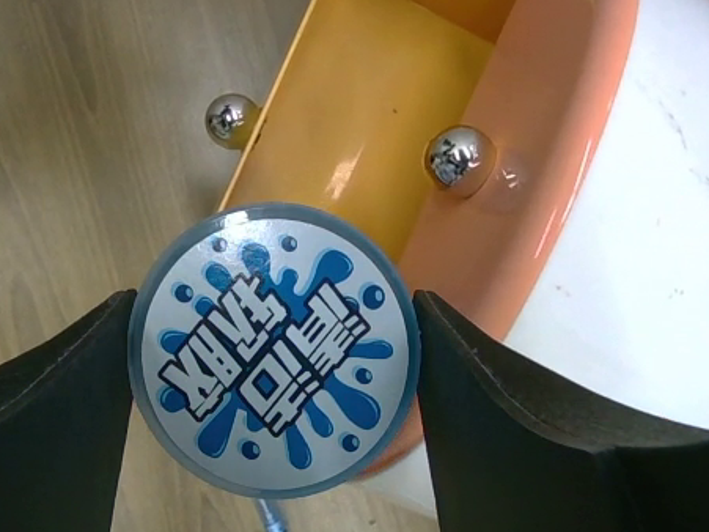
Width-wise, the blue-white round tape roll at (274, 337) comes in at 6 cm.
